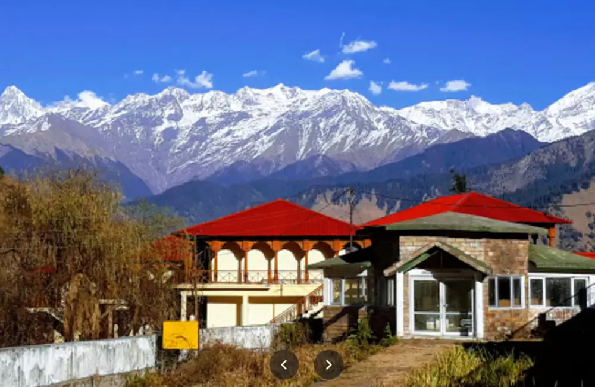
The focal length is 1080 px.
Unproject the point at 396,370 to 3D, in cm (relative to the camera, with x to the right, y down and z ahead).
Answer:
(274, 490, 2975)

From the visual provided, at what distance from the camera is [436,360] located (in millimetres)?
30828

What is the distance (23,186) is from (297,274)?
1110 inches

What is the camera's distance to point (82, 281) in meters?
41.2

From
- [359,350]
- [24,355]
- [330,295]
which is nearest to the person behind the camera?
[24,355]

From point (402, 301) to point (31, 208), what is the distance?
49.2 feet

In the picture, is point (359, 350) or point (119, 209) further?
point (119, 209)

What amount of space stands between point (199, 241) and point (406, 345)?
1385 inches

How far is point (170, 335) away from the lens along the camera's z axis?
35.6m

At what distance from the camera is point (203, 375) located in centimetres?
3366

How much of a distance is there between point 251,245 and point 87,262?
26103 mm

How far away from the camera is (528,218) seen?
68.4 m

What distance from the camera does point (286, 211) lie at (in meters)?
75.9

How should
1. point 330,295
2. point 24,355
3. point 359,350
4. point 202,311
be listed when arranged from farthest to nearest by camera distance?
point 202,311
point 330,295
point 359,350
point 24,355

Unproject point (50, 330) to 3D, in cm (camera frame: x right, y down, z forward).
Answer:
(-965, 536, 4206)

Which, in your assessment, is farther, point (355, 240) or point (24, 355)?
point (355, 240)

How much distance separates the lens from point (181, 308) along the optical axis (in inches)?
2141

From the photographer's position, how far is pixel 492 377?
27.1 metres

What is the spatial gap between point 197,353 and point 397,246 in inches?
324

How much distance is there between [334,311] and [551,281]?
29.1 feet

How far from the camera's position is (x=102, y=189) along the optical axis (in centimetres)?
4447

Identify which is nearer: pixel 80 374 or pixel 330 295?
pixel 80 374

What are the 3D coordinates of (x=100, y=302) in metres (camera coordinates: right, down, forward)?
(-7.67, 4.24, 41.97)
